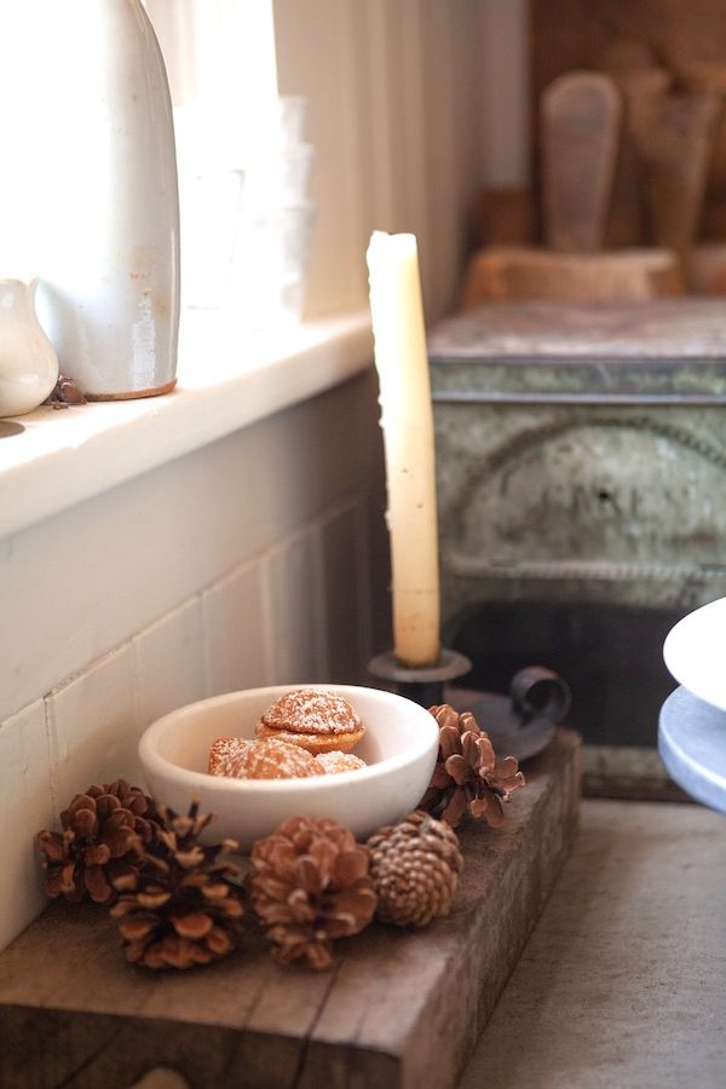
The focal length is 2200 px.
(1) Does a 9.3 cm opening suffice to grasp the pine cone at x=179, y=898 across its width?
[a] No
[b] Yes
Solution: [b] Yes
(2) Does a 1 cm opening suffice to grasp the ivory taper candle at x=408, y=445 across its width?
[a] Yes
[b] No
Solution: [b] No
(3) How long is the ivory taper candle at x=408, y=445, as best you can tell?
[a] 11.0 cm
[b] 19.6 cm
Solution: [b] 19.6 cm
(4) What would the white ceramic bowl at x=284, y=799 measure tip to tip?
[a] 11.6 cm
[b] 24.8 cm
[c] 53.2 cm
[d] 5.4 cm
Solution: [a] 11.6 cm
